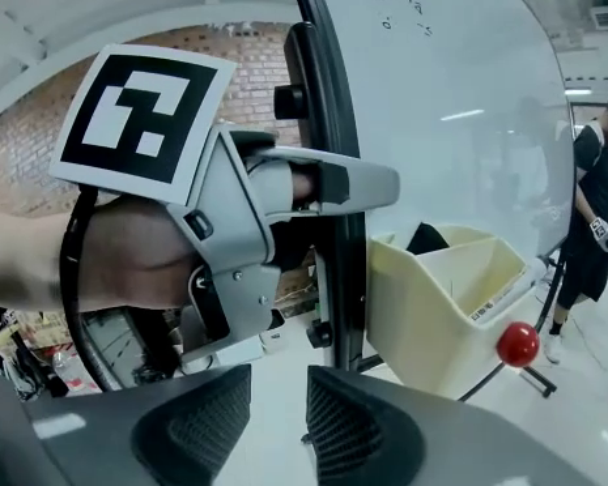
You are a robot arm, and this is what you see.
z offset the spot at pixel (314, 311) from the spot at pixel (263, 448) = 0.97 meters.
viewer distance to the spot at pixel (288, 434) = 0.60 meters.
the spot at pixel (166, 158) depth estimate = 0.08 meters.
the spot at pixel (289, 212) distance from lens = 0.11 meters.
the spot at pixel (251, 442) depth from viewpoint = 0.56 meters.
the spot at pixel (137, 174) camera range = 0.07 meters.
